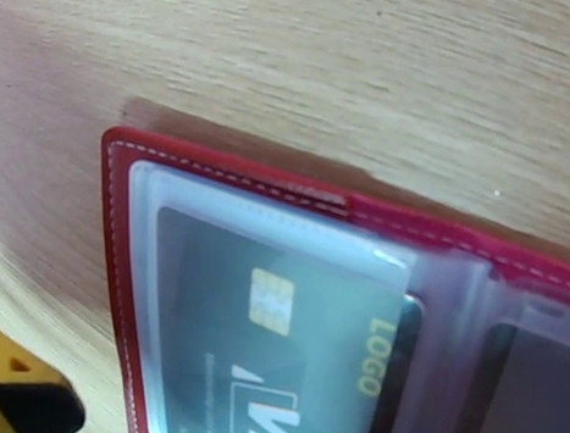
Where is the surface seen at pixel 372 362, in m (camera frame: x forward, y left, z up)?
(0.084, -0.014, -0.025)

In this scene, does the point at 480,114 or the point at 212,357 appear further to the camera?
the point at 212,357

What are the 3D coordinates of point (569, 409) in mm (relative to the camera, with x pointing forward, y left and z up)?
(67, -44, -30)

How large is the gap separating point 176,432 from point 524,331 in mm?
90

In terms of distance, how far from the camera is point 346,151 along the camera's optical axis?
0.277 feet

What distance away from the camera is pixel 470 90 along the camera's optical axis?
7.0cm

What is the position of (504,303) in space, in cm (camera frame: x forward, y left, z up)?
(7.0, -3.2, -1.3)

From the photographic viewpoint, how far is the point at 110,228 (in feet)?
0.375

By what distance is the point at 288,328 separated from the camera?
0.091 m

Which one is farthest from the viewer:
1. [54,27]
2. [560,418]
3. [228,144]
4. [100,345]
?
[100,345]

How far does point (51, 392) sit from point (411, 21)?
0.346ft

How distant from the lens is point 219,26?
0.300 feet

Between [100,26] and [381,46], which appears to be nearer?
[381,46]

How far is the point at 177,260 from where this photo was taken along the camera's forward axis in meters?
0.102

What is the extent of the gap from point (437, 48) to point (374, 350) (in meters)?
0.050

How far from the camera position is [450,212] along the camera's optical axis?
7.7cm

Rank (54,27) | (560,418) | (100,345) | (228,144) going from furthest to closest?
(100,345), (54,27), (228,144), (560,418)

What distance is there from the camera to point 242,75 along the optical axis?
9.1 cm

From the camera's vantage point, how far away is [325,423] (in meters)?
0.093

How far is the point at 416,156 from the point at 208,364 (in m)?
0.061

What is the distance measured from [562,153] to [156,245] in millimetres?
78

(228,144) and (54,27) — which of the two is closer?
(228,144)

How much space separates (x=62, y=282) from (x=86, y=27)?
7.8 cm
